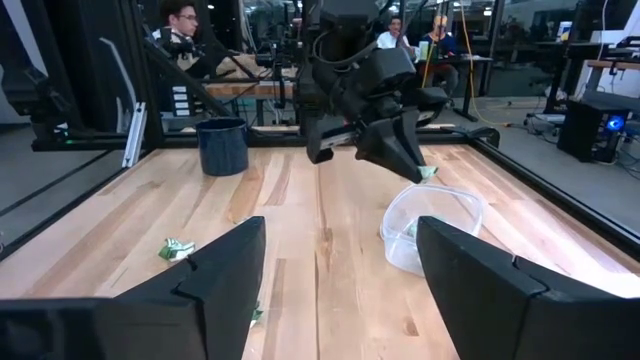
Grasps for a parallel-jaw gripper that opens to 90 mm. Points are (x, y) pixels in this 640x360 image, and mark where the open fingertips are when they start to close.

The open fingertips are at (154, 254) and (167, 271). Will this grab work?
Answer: No

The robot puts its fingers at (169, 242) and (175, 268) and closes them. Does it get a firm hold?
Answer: Yes

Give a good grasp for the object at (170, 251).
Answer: [[153, 272], [198, 233]]

